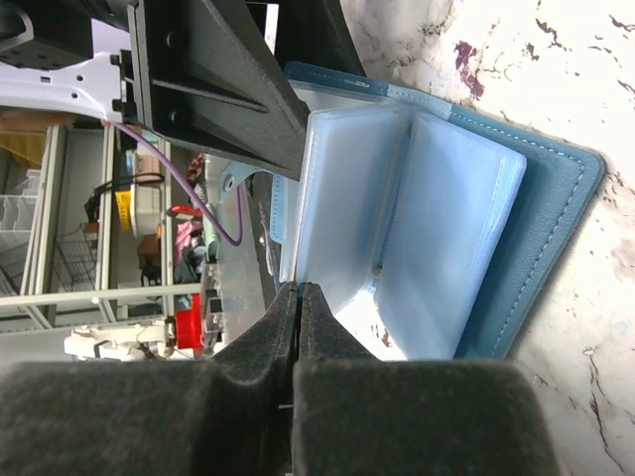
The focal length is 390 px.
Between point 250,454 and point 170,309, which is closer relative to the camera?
point 250,454

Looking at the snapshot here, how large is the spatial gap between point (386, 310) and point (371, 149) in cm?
8.1

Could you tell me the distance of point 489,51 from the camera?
13.0 centimetres

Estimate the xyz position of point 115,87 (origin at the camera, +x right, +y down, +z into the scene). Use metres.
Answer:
(-0.216, -0.161, 0.406)

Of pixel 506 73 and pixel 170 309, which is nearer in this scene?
pixel 506 73

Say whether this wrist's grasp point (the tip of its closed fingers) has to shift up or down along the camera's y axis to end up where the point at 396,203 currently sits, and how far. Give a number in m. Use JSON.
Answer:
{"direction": "up", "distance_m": 0.035}

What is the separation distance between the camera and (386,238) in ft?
0.579

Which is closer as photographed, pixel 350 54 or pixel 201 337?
pixel 350 54

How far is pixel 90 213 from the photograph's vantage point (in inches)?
87.77

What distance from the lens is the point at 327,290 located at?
0.162 meters

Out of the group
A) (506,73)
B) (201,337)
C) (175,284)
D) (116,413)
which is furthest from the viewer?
(175,284)

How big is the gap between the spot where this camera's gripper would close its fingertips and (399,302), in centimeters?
4.8

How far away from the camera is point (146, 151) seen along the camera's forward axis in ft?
8.035

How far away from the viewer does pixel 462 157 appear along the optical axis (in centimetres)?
12.7

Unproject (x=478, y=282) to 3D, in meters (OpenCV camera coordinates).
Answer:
(0.051, 0.013, 0.125)

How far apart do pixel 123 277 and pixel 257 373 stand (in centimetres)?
251.2

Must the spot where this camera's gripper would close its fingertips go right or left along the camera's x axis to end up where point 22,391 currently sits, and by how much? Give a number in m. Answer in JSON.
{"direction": "left", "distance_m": 0.019}

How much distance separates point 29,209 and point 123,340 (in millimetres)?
1587

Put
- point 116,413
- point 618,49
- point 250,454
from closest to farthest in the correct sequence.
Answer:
1. point 116,413
2. point 250,454
3. point 618,49

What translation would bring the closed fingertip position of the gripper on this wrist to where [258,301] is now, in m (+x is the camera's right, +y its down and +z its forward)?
(-0.072, 0.057, 0.339)

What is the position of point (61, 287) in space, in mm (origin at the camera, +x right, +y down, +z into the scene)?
(-1486, 264, 2201)

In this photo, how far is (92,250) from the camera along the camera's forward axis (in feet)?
7.314

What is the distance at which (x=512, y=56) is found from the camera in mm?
122

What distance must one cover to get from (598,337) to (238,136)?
14.0 centimetres

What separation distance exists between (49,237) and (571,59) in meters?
2.484

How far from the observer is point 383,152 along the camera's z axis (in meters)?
0.149

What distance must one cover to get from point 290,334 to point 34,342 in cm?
279.7
